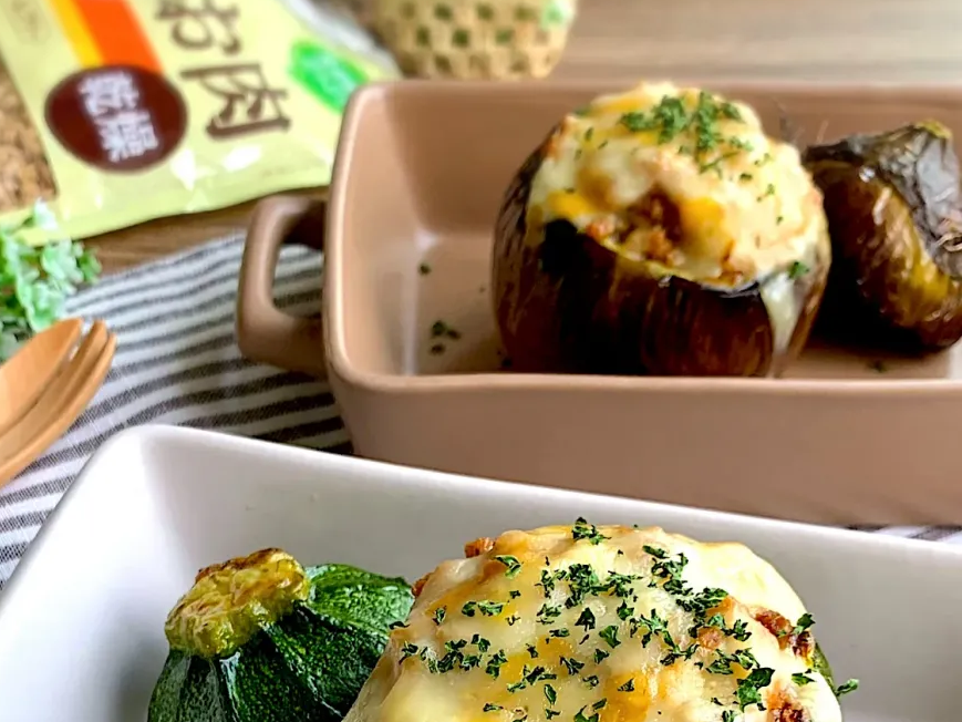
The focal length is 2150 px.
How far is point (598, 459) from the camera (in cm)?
52.2
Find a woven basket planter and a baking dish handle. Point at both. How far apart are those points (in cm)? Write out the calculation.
Woven basket planter: pixel (474, 29), depth: about 69.1 cm
Baking dish handle: pixel (260, 277), depth: about 56.4 cm
Difference across the image: about 11.4 cm
Depth difference = 69.1 - 56.4 = 12.7 cm
Total distance = sqrt(difference across the image^2 + depth difference^2) = sqrt(11.4^2 + 12.7^2) = 17.1 cm
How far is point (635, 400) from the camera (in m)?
0.510
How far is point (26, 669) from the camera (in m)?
0.460
